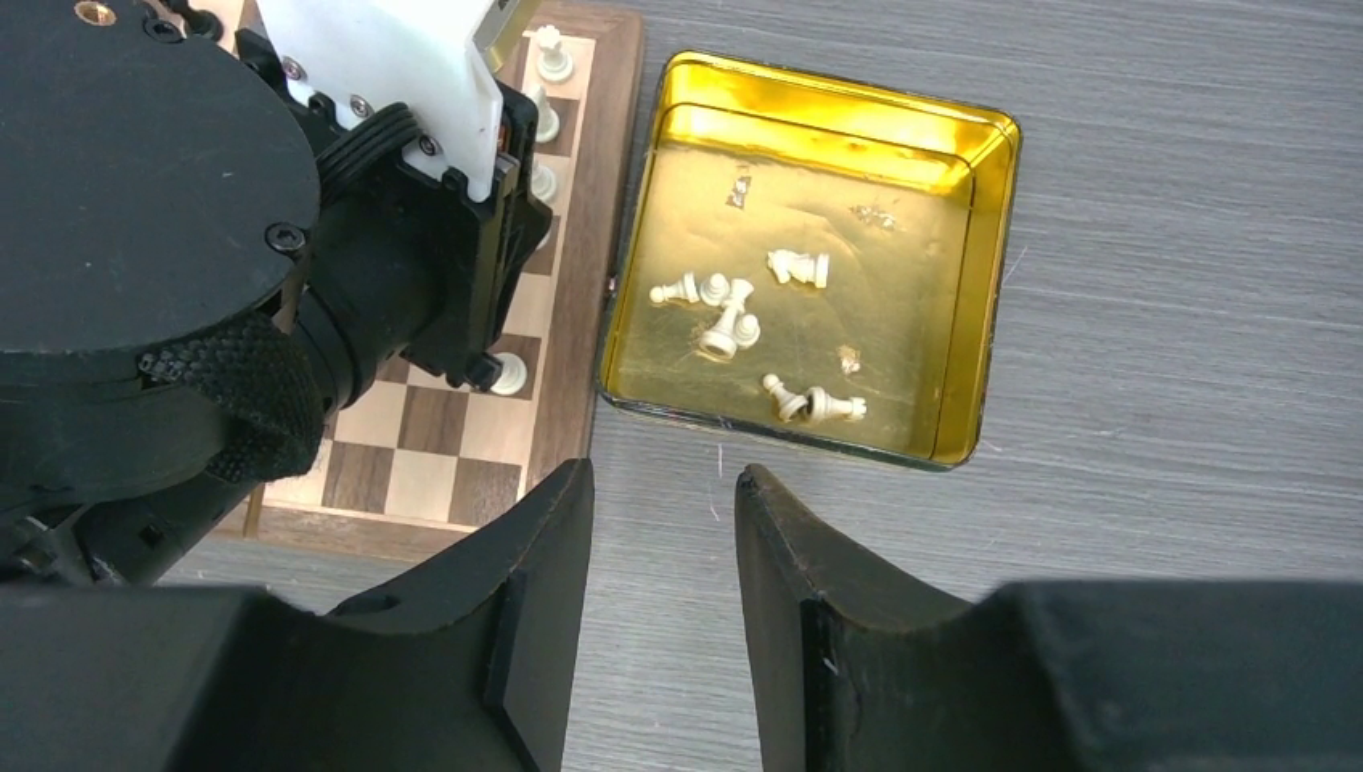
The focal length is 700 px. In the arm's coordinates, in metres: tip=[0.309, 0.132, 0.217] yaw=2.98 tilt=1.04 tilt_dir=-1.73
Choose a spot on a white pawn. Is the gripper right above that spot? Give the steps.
White pawn: pixel (793, 402)
Where the gripper would land: (665, 498)
Gap right in the picture ≈ 0.062 m
Gap up in the picture ≈ 0.046 m
Picture right, in the arm's axes = (cos(yaw), sin(yaw)) = (cos(2.98), sin(2.98)) = (-0.987, 0.161)
Picture up, in the arm's axes = (-sin(yaw), cos(yaw)) = (-0.161, -0.987)
Move = gap right × picture right + gap up × picture up = 0.062 × (-0.987, 0.161) + 0.046 × (-0.161, -0.987) = (-0.069, -0.035) m
Goal = tip + move = (0.309, 0.132) + (-0.069, -0.035) = (0.240, 0.097) m
Length of the move = √((-0.069)² + (-0.035)²) = 0.077 m
Lined up (within 0.02 m)? 0.077 ≥ 0.02, so no
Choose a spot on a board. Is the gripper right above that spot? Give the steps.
Board: pixel (437, 451)
Where the gripper would land: (665, 498)
Gap right in the picture ≈ -0.106 m
Gap up in the picture ≈ 0.021 m
Picture right, in the arm's axes = (cos(yaw), sin(yaw)) = (cos(2.98), sin(2.98)) = (-0.987, 0.161)
Picture up, in the arm's axes = (-sin(yaw), cos(yaw)) = (-0.161, -0.987)
Move = gap right × picture right + gap up × picture up = -0.106 × (-0.987, 0.161) + 0.021 × (-0.161, -0.987) = (0.101, -0.038) m
Goal = tip + move = (0.309, 0.132) + (0.101, -0.038) = (0.410, 0.094) m
Length of the move = √(0.101² + (-0.038)²) = 0.108 m
Lined up (within 0.02 m)? 0.108 ≥ 0.02, so no
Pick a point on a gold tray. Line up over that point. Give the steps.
Gold tray: pixel (810, 164)
Where the gripper would land: (665, 498)
Gap right in the picture ≈ 0.077 m
Gap up in the picture ≈ 0.175 m
Picture right, in the arm's axes = (cos(yaw), sin(yaw)) = (cos(2.98), sin(2.98)) = (-0.987, 0.161)
Picture up, in the arm's axes = (-sin(yaw), cos(yaw)) = (-0.161, -0.987)
Move = gap right × picture right + gap up × picture up = 0.077 × (-0.987, 0.161) + 0.175 × (-0.161, -0.987) = (-0.104, -0.160) m
Goal = tip + move = (0.309, 0.132) + (-0.104, -0.160) = (0.205, -0.028) m
Length of the move = √((-0.104)² + (-0.160)²) = 0.191 m
Lined up before the move (within 0.02 m)? 0.191 ≥ 0.02, so no
